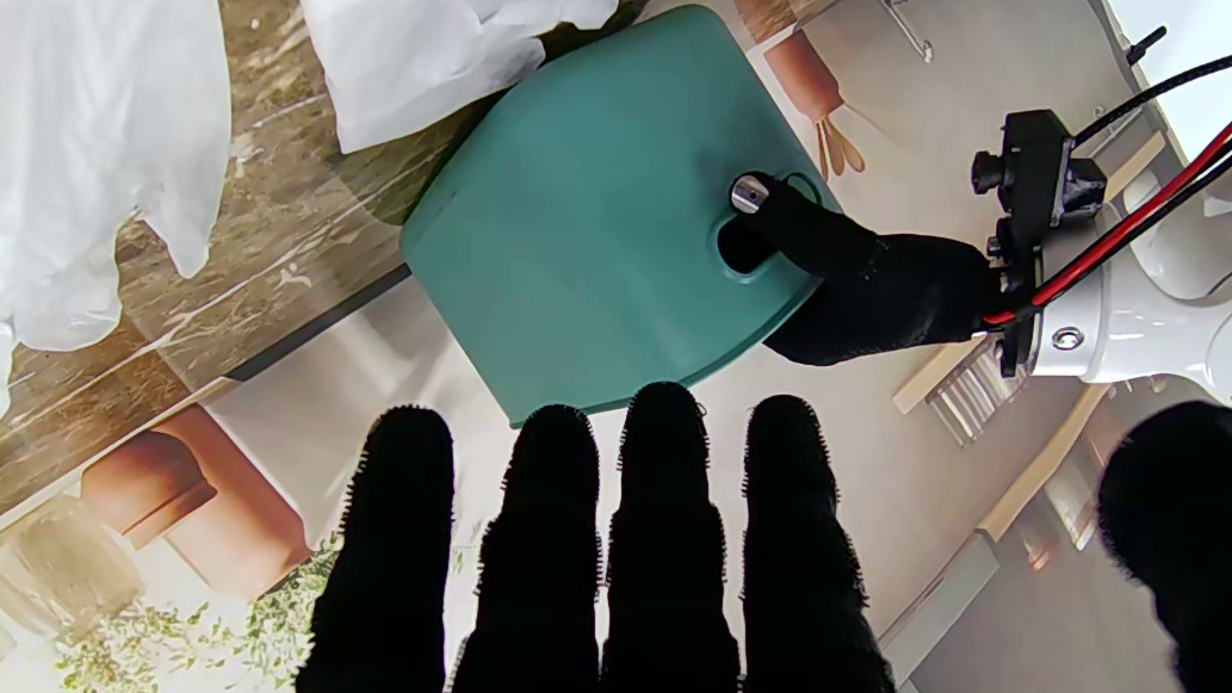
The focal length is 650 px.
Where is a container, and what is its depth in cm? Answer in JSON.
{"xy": [594, 217], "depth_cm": 28.9}
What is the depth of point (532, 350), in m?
0.34
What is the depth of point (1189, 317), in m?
0.26
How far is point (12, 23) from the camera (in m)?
0.11
